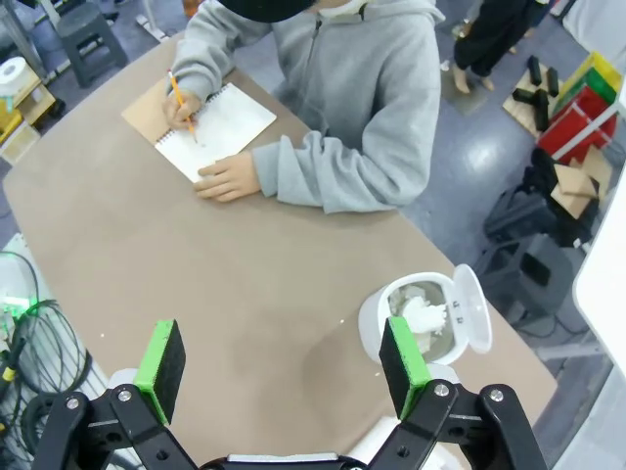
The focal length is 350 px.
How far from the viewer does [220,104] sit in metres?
0.679

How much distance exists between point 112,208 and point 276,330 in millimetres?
385

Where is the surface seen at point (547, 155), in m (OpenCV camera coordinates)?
(0.985, -0.375, 1.245)

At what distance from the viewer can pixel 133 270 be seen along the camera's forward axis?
57.5cm

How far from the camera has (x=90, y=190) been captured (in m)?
0.608

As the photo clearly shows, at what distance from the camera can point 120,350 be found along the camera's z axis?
1.755ft

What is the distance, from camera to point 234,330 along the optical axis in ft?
1.851

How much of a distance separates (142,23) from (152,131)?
6.053 feet

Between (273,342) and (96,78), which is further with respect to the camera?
(96,78)

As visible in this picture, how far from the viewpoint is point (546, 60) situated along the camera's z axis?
7.114 ft

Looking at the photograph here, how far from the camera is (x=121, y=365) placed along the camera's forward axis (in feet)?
1.731

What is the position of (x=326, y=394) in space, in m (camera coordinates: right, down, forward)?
(0.020, 0.244, 0.546)

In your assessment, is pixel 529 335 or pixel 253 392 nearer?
pixel 253 392

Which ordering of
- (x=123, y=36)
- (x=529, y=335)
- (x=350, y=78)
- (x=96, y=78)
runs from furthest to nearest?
1. (x=123, y=36)
2. (x=96, y=78)
3. (x=529, y=335)
4. (x=350, y=78)

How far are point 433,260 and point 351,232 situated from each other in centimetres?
16.1

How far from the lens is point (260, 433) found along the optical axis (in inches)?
20.46

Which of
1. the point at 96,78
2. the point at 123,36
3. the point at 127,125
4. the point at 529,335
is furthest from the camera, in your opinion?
the point at 123,36

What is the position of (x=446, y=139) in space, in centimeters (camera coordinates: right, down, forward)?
(72.4, -57.1, 179.8)

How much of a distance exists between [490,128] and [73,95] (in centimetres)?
250.5

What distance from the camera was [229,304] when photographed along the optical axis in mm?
575

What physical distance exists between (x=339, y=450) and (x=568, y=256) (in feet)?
6.184

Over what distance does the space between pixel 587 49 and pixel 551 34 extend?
0.554 m

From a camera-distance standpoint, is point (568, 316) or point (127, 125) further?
point (568, 316)
